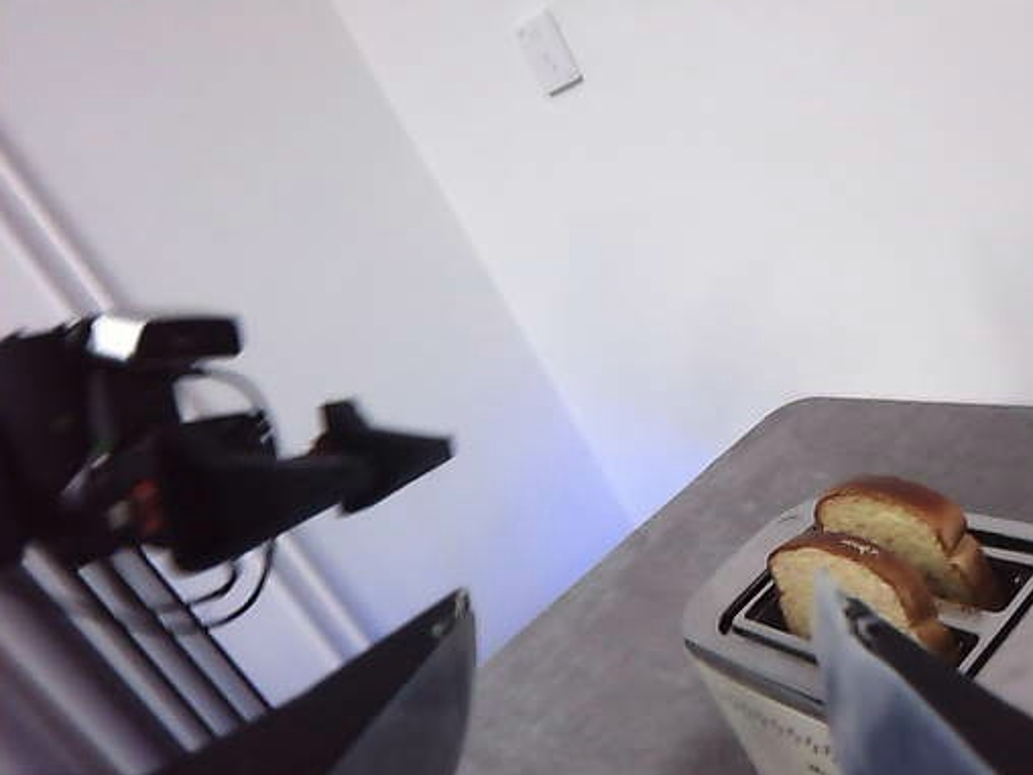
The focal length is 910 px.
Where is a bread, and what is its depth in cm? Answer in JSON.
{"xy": [907, 519], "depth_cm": 49.4}
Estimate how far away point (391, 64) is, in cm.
154.9
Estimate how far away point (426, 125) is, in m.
1.57
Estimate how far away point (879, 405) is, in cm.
110.7
